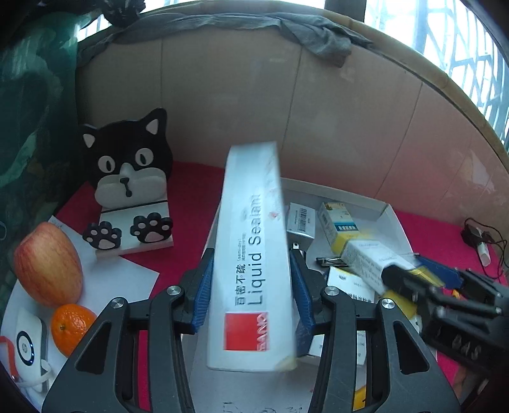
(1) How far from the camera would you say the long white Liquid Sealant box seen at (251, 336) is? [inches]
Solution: 2.9 in
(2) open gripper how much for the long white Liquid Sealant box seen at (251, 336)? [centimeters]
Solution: 4.0 cm
